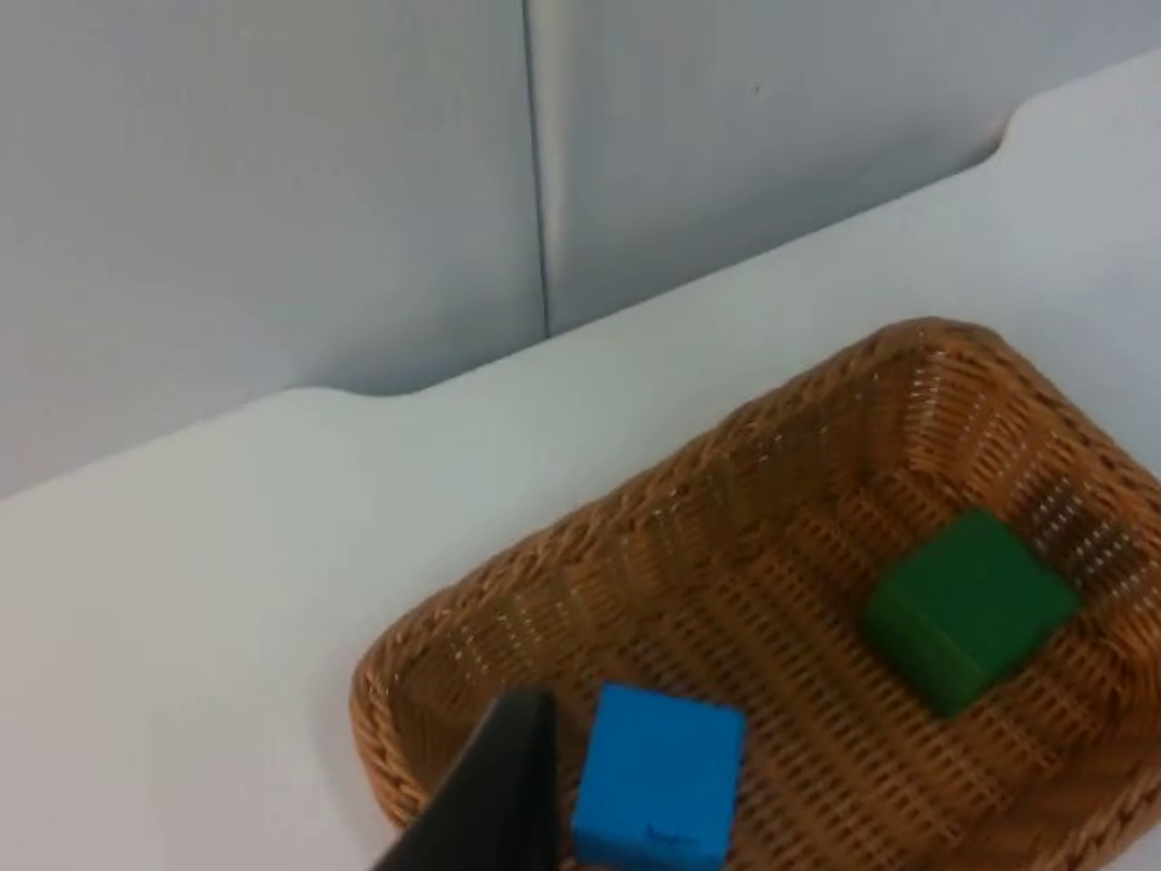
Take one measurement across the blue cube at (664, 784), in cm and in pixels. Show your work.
Actual size ≈ 5.0 cm
Opposite edges: (583, 770), (735, 797)
Size in pixels = √((735 − 583)² + (797 − 770)²) = 154 px
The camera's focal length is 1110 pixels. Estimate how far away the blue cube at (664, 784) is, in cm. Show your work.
Depth = focal length × actual size ÷ size in pixels = 1110 × 5.0 ÷ 154 = 36.0 cm
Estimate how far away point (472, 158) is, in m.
0.463
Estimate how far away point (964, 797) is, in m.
0.412
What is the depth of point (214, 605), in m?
0.466
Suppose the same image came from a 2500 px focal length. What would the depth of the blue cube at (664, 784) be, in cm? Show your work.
Depth = focal length × actual size ÷ size in pixels = 2500 × 5.0 ÷ 154 = 81.2 cm
